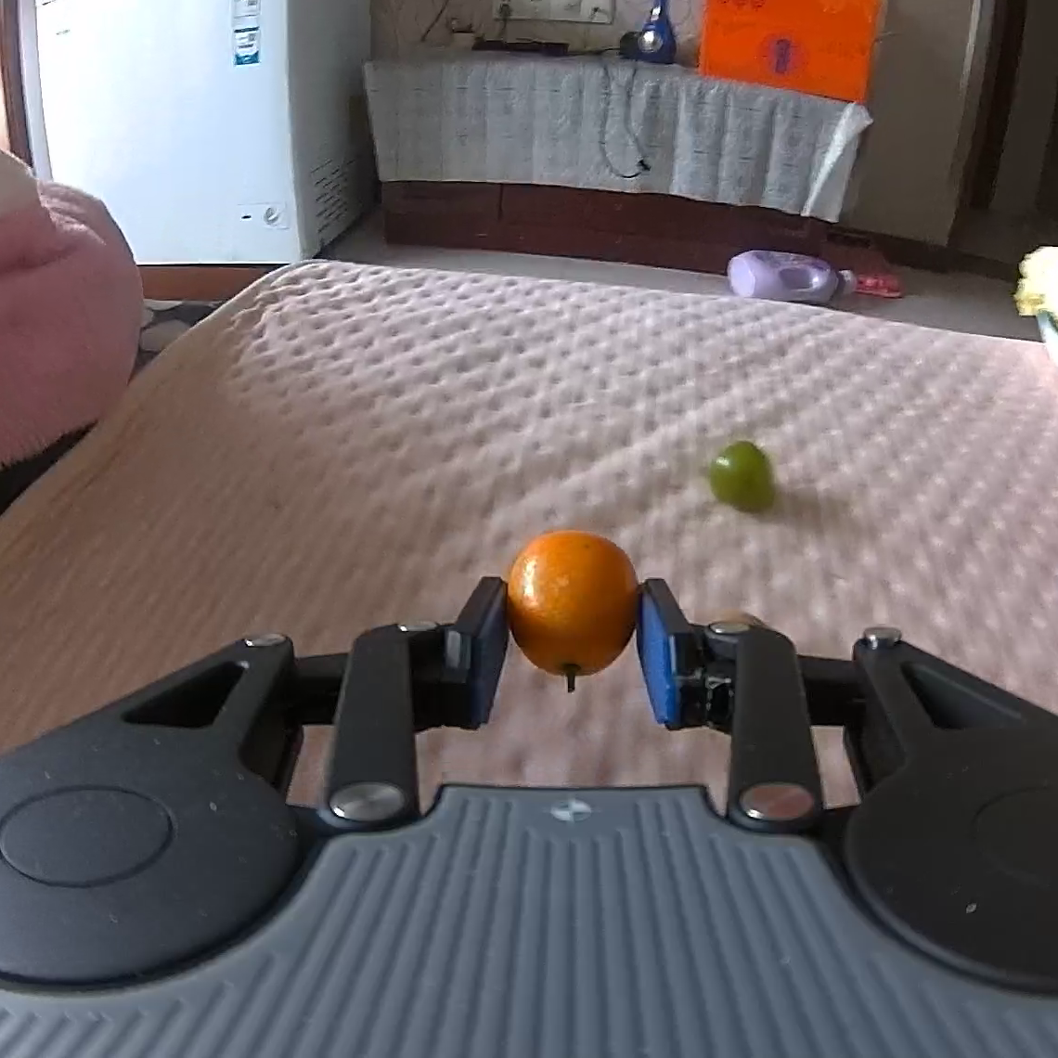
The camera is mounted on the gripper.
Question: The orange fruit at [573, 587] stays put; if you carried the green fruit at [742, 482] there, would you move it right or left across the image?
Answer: left

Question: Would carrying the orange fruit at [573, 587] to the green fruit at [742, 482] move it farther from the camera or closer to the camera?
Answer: farther

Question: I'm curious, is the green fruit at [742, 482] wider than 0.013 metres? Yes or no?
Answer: Yes.

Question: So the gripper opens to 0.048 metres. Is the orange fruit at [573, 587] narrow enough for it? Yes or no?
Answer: Yes.

